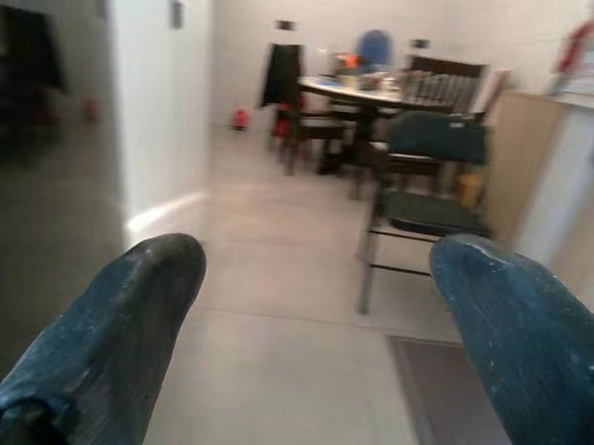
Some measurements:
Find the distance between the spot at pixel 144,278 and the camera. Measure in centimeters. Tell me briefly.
Looking through the camera, the spot at pixel 144,278 is about 7.3cm away.

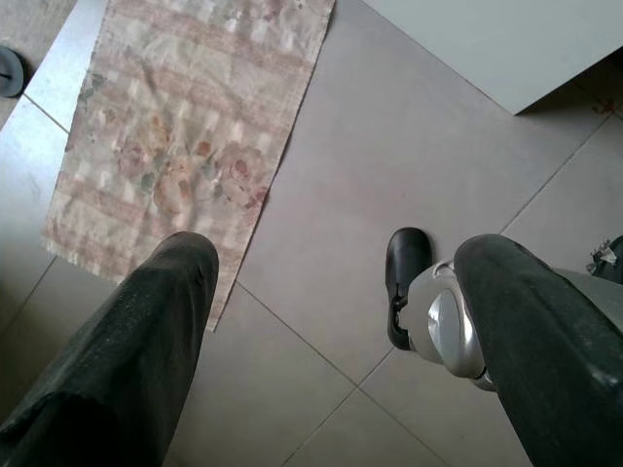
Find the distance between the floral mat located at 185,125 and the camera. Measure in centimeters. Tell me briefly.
Looking through the camera, the floral mat located at 185,125 is about 66.6cm away.

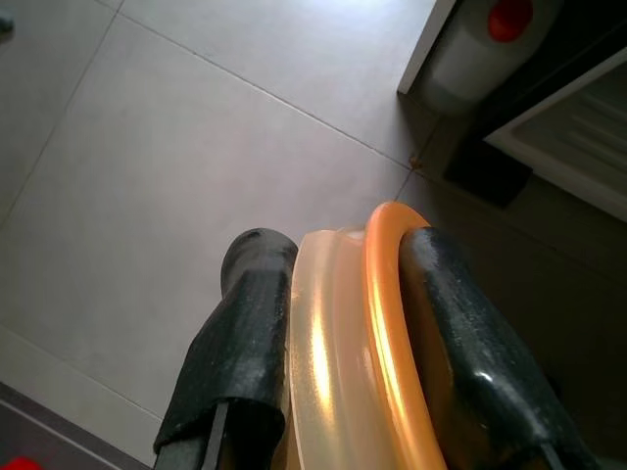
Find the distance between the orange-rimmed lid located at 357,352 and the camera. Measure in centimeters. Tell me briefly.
Looking through the camera, the orange-rimmed lid located at 357,352 is about 6.4cm away.

